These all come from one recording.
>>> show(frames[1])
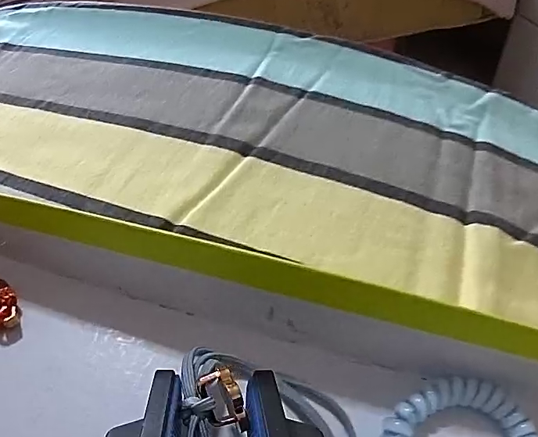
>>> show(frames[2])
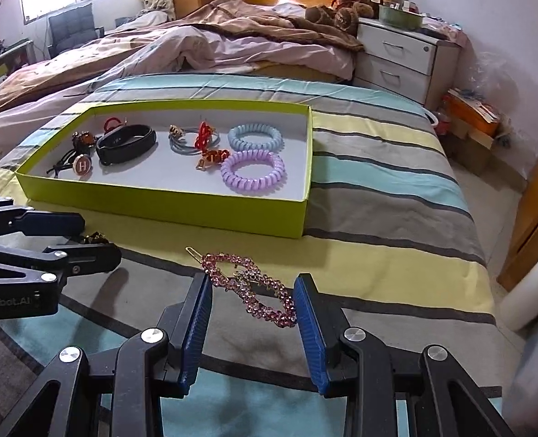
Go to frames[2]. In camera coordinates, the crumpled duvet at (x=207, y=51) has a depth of 83 cm.
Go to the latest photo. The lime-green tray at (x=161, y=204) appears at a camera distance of 18 cm.
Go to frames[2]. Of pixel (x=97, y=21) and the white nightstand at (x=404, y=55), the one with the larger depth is pixel (x=97, y=21).
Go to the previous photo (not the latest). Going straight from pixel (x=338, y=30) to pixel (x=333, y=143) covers 70 cm.
